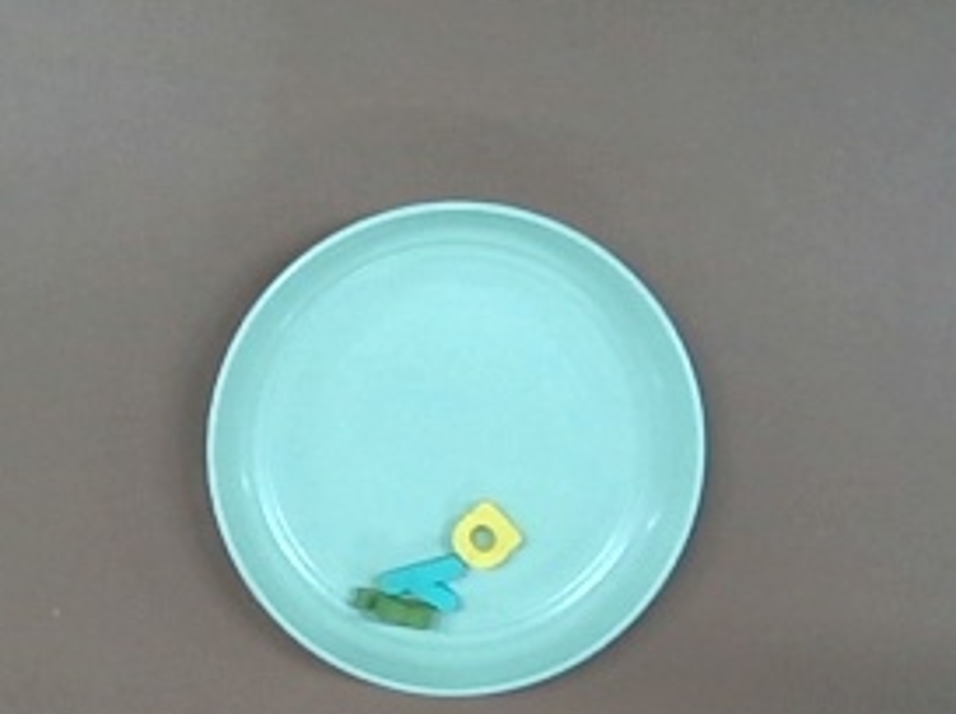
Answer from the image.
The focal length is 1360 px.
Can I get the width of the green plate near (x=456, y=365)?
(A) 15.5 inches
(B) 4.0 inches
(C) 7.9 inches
(C) 7.9 inches

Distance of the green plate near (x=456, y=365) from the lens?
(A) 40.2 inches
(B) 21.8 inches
(B) 21.8 inches

